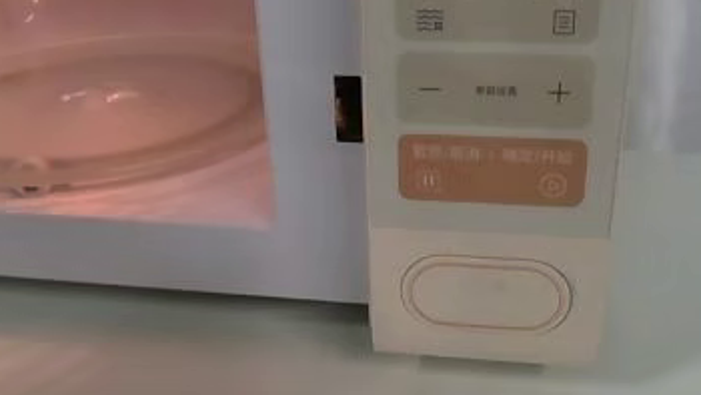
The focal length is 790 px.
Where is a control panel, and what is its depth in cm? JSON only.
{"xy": [487, 299], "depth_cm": 27.0}
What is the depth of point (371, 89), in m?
0.244
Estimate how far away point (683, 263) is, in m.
0.365
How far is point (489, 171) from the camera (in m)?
0.249
